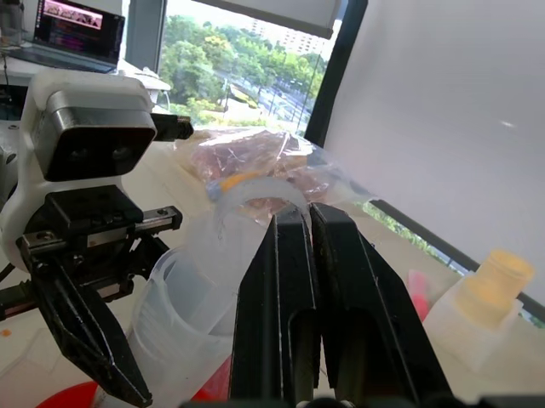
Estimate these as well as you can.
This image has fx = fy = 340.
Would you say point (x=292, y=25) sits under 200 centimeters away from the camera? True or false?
true
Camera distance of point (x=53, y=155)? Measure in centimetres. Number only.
13.0
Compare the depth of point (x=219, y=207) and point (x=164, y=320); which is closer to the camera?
point (x=219, y=207)
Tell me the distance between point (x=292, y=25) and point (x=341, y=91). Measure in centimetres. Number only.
28.1
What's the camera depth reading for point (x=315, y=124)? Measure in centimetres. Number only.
94.3
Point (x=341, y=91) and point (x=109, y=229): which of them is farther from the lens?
point (x=341, y=91)
